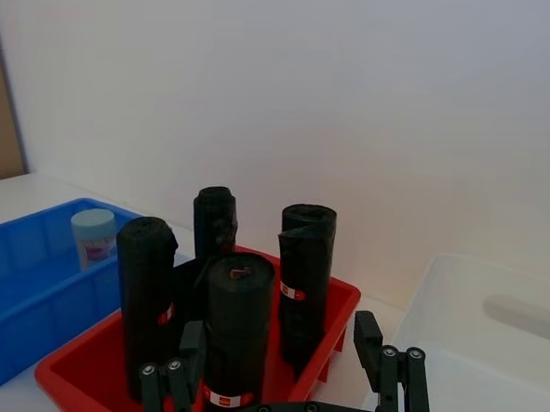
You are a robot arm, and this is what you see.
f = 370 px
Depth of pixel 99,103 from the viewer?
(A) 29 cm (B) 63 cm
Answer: (B) 63 cm
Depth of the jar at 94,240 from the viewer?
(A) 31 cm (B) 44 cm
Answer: (B) 44 cm
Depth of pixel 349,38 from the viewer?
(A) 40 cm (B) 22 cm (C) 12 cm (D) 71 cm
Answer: (A) 40 cm
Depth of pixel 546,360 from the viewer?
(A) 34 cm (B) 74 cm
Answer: (A) 34 cm
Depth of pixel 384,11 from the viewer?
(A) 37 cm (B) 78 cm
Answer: (A) 37 cm
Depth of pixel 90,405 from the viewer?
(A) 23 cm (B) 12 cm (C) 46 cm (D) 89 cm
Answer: (A) 23 cm
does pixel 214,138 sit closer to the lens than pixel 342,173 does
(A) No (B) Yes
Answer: (A) No
